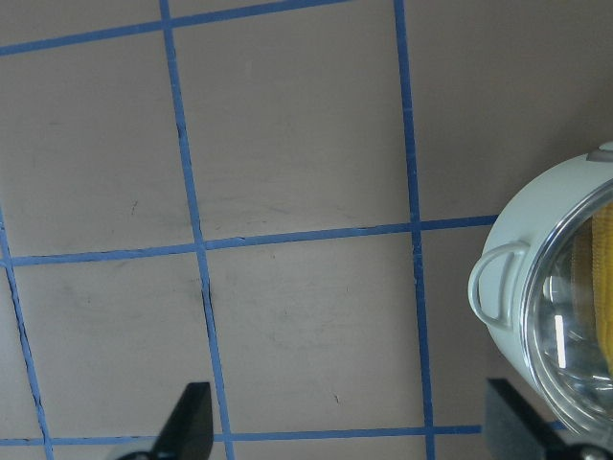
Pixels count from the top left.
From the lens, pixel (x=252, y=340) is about 51 cm away.
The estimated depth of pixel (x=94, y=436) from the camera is 55 cm.
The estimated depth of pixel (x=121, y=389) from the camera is 54 cm.
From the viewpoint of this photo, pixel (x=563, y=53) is 43 cm away.
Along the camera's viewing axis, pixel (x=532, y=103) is 44 cm out.
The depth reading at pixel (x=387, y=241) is 47 cm.
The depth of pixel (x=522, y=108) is 44 cm.
